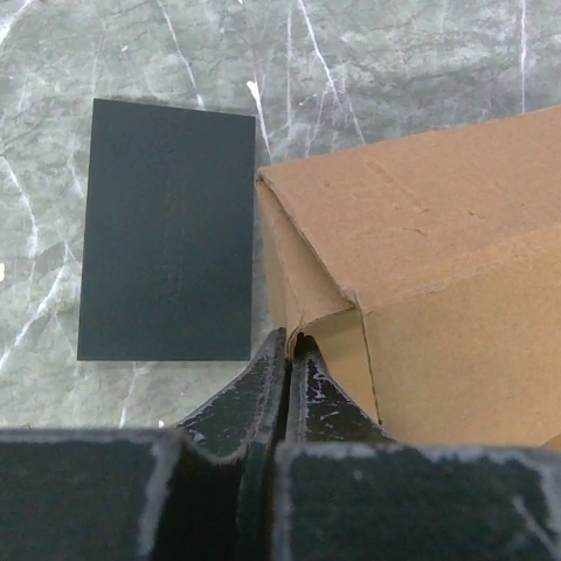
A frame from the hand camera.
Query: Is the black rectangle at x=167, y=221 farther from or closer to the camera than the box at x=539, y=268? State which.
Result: Farther
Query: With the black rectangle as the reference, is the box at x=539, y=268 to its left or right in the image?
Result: Right
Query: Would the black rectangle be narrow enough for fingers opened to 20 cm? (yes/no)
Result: Yes
